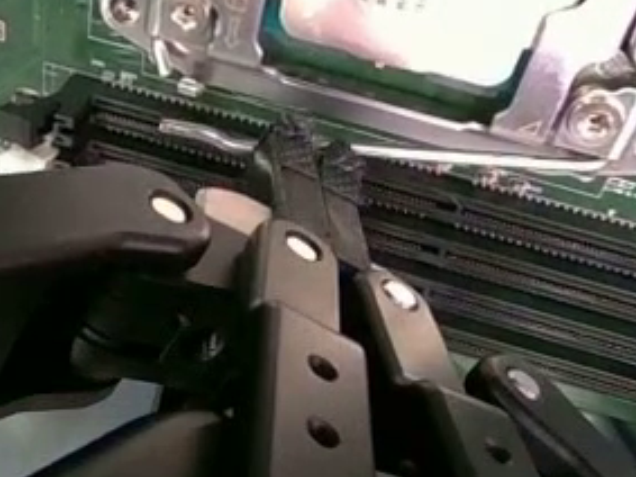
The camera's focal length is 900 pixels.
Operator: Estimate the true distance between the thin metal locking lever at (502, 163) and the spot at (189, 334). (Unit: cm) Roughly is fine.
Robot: 7cm
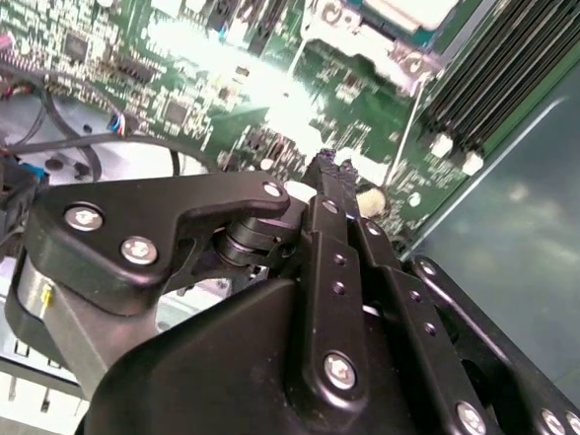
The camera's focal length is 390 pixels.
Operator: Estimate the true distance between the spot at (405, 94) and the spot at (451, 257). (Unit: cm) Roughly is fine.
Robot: 10cm
